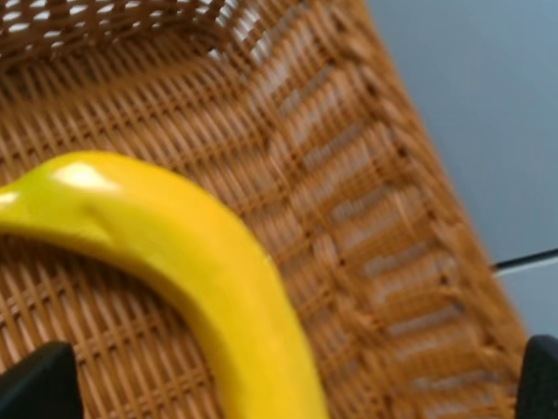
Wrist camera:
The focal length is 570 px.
Of the spot at 475,53 and the spot at 35,260, the camera is closer to the spot at 35,260.
The camera sees the spot at 546,193 at a depth of 0.346 m.
The vector from the spot at 523,291 to the spot at 35,260 has a length of 0.319 m.
